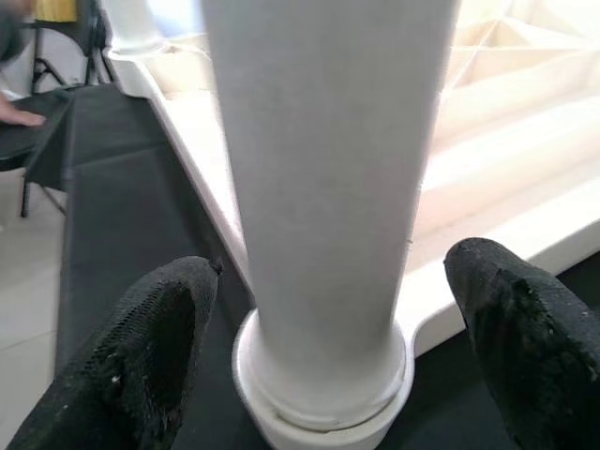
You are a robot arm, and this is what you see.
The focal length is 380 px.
* **the leg at x=329, y=187 depth from viewpoint:** 61 mm
* **lens-to-spot at pixel x=333, y=191 distance:** 61 mm
* **distance camera to the spot at pixel x=352, y=418:** 97 mm
* **camera range to the spot at pixel x=486, y=30:** 336 mm
